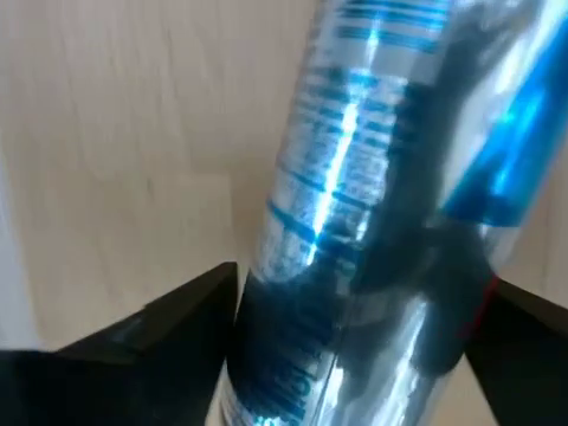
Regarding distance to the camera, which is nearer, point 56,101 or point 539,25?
point 539,25

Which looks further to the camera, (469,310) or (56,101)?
(56,101)

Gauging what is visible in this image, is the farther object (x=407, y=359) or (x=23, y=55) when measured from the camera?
(x=23, y=55)

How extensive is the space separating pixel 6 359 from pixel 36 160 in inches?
3.96

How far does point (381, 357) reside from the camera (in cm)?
7.6

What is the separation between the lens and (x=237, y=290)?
0.352 ft

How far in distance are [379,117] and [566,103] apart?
34mm

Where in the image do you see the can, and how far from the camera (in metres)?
[365, 237], 0.072 metres

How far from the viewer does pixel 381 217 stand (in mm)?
71

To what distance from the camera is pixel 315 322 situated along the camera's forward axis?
0.254 feet

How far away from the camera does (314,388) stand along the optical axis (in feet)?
0.26

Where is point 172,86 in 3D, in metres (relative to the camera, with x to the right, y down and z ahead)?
(-0.031, -0.035, 0.107)

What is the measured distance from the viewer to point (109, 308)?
12.9 centimetres

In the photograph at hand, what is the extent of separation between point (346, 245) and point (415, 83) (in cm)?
3.2

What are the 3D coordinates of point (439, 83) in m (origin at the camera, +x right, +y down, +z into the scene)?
(0.027, -0.022, 0.065)

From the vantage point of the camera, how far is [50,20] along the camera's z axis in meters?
0.11

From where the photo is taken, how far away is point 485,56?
0.208ft
